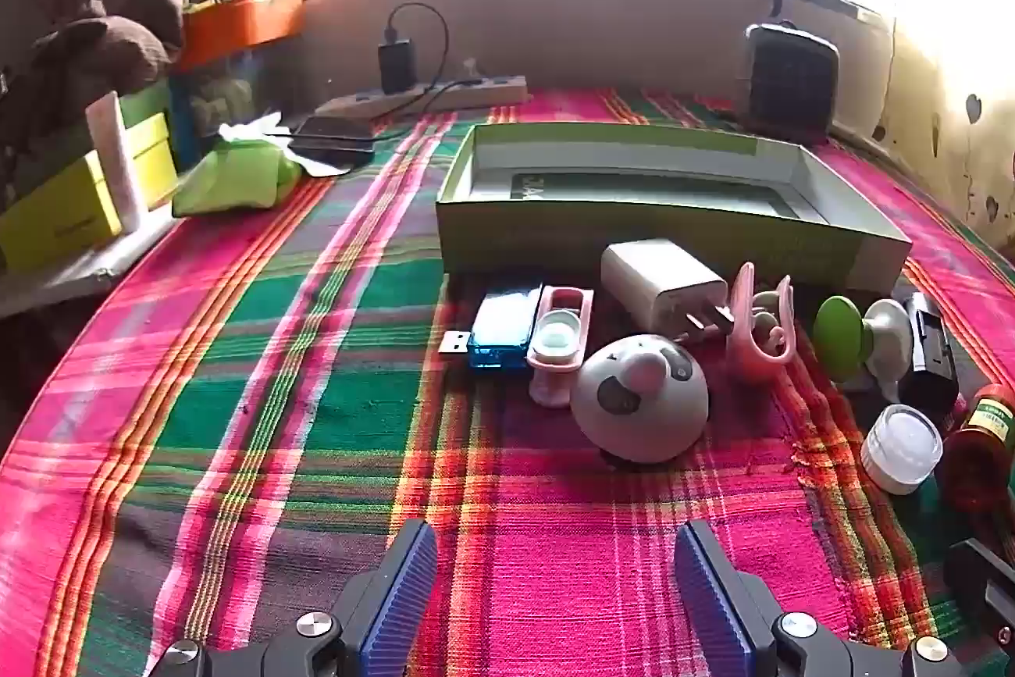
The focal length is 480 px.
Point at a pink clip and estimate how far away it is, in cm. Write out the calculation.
Location: (557, 342)
Endpoints: (530, 342), (585, 351)
Size in pixels = sqrt((585 - 530)^2 + (351 - 342)^2) = 56 px
Actual size ≈ 1.7 cm
Distance from the camera = focal length * actual size / size in pixels = 480 * 1.7 / 56 = 14.6 cm
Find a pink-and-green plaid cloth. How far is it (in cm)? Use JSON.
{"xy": [254, 412], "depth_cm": 15.6}
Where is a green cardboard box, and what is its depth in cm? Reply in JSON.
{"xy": [662, 172], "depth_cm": 30.2}
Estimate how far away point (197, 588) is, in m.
0.11
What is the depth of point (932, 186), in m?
0.48
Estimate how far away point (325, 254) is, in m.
0.23
